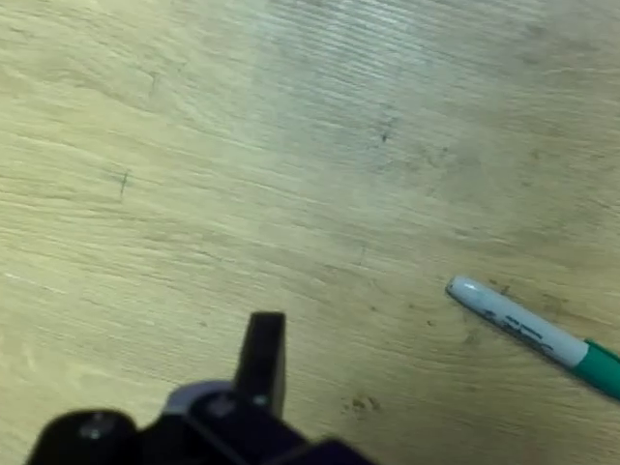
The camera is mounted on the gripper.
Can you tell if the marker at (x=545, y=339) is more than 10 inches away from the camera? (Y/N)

Y.

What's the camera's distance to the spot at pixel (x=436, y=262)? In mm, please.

Approximately 428 millimeters.

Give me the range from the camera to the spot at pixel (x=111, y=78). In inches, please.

Approximately 17.4 inches.

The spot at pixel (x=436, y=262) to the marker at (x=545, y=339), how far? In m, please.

Approximately 0.078 meters.

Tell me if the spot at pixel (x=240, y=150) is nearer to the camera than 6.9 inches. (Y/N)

N.

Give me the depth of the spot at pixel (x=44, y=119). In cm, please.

Approximately 44.8 centimeters.

